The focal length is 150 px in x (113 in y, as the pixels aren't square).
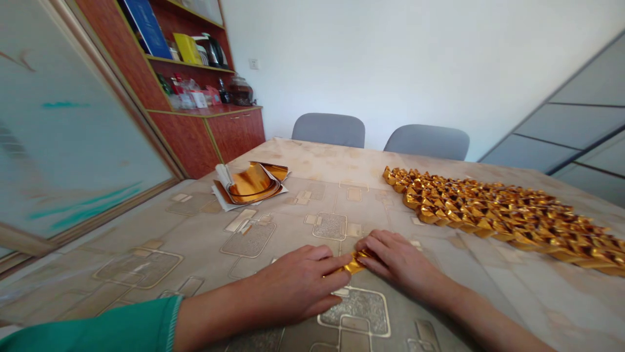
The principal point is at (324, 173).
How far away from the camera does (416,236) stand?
31.6 centimetres

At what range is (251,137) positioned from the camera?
5.286ft

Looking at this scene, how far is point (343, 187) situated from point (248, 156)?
386 mm

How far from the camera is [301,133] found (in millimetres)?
860

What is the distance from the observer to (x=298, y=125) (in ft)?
2.798

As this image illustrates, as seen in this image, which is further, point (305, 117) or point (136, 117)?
point (136, 117)

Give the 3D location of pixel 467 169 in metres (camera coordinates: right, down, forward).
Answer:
(0.612, -0.023, 0.659)

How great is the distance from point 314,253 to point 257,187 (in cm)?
23.0

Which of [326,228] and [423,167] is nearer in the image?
[326,228]

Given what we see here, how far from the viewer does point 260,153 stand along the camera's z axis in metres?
0.601

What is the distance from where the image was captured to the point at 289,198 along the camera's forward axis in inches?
14.94

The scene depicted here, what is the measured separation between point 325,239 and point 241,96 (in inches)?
70.18

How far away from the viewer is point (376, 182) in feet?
1.615

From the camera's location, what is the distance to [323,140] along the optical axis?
0.879m

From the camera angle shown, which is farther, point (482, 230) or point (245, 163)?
point (245, 163)

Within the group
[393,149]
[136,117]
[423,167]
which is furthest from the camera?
[136,117]

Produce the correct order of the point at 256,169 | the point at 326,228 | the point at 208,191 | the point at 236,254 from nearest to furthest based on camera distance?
the point at 236,254
the point at 326,228
the point at 208,191
the point at 256,169

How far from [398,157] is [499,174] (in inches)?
15.90

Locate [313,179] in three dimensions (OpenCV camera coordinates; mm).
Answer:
(-33, 23, 472)

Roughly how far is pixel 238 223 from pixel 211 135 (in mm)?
1136

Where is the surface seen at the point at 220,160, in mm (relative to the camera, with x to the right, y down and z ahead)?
(-820, -142, 1217)

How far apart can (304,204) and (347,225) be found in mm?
117

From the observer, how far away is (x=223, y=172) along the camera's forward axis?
0.359 m
